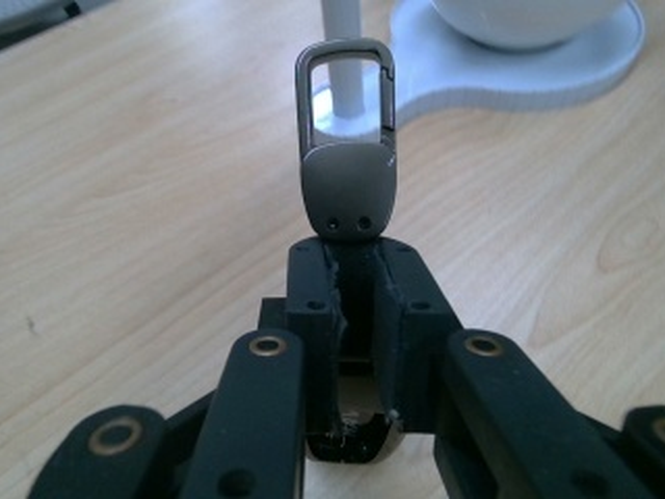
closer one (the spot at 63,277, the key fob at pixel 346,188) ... the key fob at pixel 346,188
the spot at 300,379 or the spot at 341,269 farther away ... the spot at 341,269
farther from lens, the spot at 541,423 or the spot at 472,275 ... the spot at 472,275
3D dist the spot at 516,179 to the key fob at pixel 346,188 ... 0.187 meters
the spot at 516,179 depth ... 0.262 meters
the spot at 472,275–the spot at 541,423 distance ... 0.176 meters
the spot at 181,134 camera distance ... 0.305 meters
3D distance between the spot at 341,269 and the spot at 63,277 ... 0.206 meters
